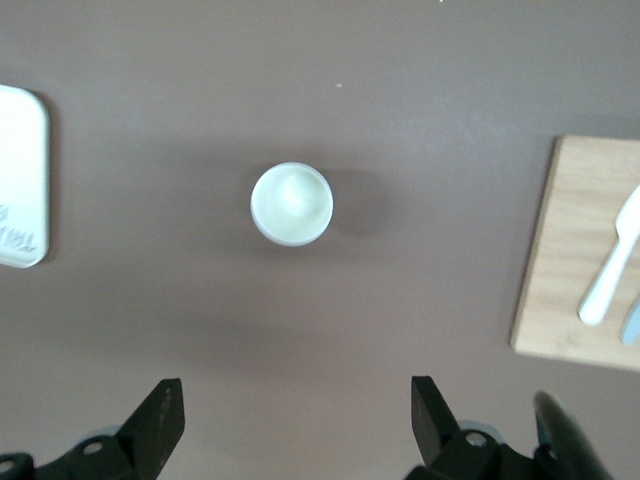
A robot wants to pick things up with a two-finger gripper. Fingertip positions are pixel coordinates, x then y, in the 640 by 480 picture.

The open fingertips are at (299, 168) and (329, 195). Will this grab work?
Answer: No

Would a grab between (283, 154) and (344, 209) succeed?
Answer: Yes

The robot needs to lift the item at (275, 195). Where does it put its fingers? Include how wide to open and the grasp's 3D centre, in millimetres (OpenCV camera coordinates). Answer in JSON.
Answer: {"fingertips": [[277, 164], [322, 235]], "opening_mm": 90, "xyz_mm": [-24, -45, 417]}

